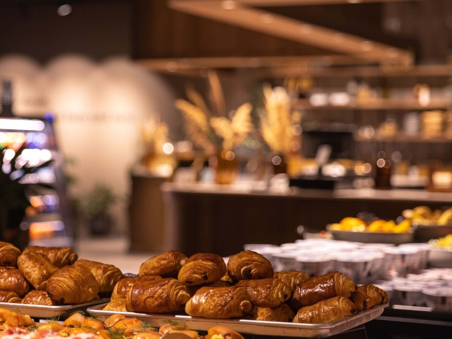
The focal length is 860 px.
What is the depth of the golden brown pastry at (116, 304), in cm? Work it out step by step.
Edge pixels: (102, 309), (126, 309)
Physical size ≈ 5.9 cm
Apparent size = 126 - 102 = 24 px
Depth = focal length · physical size / apparent size = 860 · 5.9 / 24 = 211.4 cm
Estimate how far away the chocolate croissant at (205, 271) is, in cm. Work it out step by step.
Edge pixels: (178, 274), (226, 268)
Physical size ≈ 11.9 cm
Apparent size = √((226 - 178)² + (274 - 268)²) = 48 px
Depth = focal length · physical size / apparent size = 860 · 11.9 / 48 = 213.2 cm
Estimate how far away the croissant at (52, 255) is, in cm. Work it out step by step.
Edge pixels: (24, 251), (76, 253)
Physical size ≈ 14.5 cm
Apparent size = √((76 - 24)² + (253 - 251)²) = 52 px
Depth = focal length · physical size / apparent size = 860 · 14.5 / 52 = 239.8 cm
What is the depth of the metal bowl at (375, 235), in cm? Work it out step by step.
Edge pixels: (329, 231), (413, 239)
Physical size ≈ 34.2 cm
Apparent size = √((413 - 329)² + (239 - 231)²) = 84 px
Depth = focal length · physical size / apparent size = 860 · 34.2 / 84 = 350.1 cm
